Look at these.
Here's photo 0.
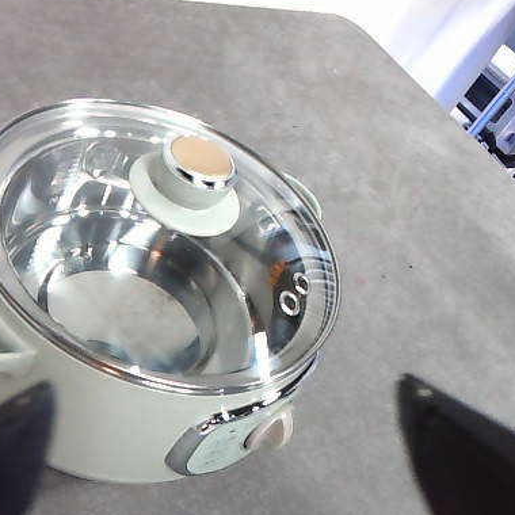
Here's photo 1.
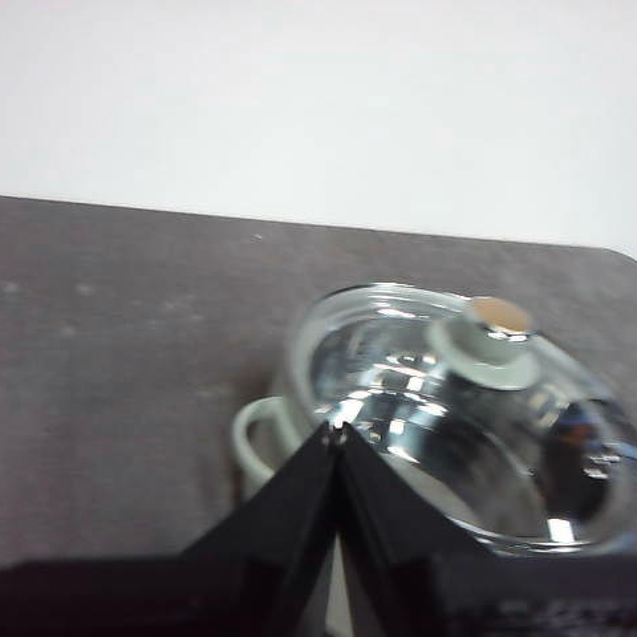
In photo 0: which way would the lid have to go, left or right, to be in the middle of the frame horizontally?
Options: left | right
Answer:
right
